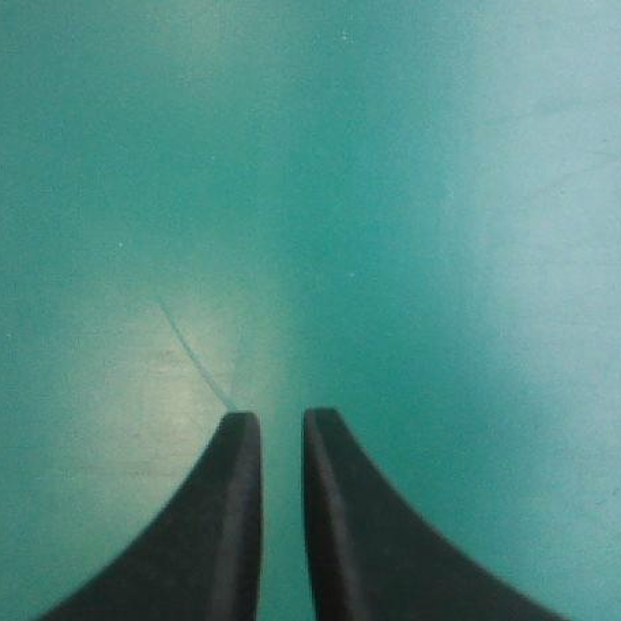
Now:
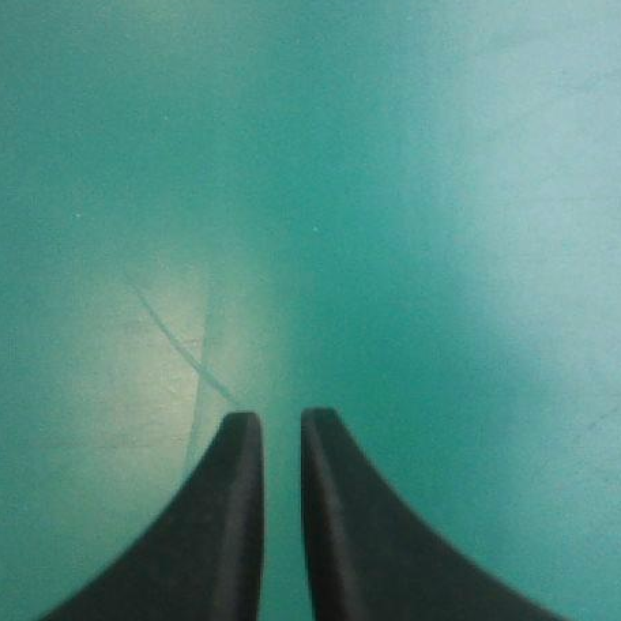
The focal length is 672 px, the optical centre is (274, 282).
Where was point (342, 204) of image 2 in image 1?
[379, 252]
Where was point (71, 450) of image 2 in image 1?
[92, 474]
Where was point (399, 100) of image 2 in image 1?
[442, 154]
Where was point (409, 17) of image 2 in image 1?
[456, 76]
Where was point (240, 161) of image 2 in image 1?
[281, 202]
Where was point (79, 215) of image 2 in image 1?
[119, 243]
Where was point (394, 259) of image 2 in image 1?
[427, 309]
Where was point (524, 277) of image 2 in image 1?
[557, 336]
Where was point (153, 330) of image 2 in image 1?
[183, 361]
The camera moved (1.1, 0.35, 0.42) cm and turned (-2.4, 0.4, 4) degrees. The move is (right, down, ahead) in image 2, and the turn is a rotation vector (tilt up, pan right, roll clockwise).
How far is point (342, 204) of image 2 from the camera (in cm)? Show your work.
In image 1: (379, 252)
Lens distortion: small
Corrected for the turn = (379, 252) rotated by (2.4, -0.4, -4) degrees = (371, 217)
Disparity in x = 371 - 342 = 29 px
Pixels from centre = 371 - 274 = 97 px
Depth = (focal length * move right - pixels from centre * move ahead) / disparity = (672 * 1.1 - 97 * 0.42) / 29 = (739.2 - 40.74) / 29 = 698.46 / 29 = 24.1 cm
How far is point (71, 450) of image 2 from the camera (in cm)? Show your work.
In image 1: (92, 474)
Lens distortion: small
Corrected for the turn = (92, 474) rotated by (2.4, -0.4, -4) degrees = (102, 456)
Disparity in x = 102 - 71 = 31 px
Pixels from centre = 102 - 274 = -172 px
Depth = (focal length * move right - pixels from centre * move ahead) / disparity = (672 * 1.1 - (-172) * 0.42) / 31 = (739.2 - (-72.24)) / 31 = 811.44 / 31 = 26.2 cm
